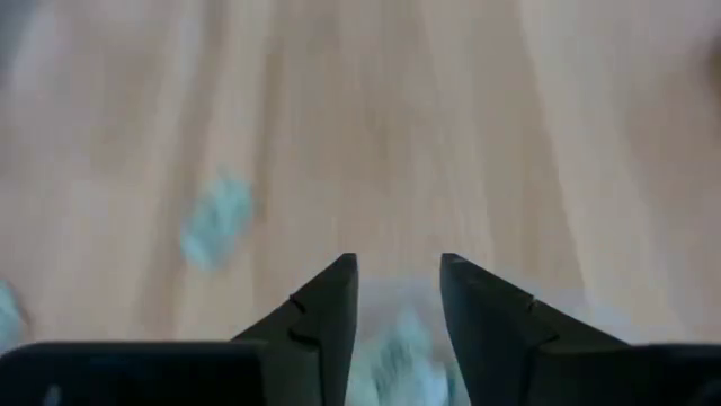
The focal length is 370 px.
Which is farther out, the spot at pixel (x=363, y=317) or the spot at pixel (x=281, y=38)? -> The spot at pixel (x=281, y=38) is further away.
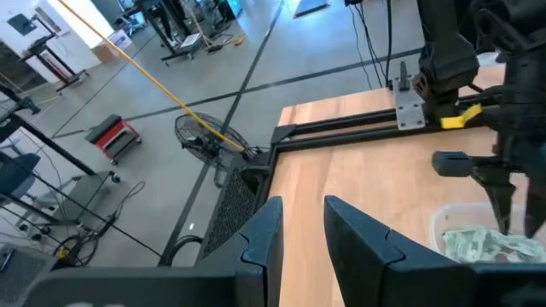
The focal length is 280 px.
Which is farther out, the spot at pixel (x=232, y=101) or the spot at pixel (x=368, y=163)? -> The spot at pixel (x=232, y=101) is further away.
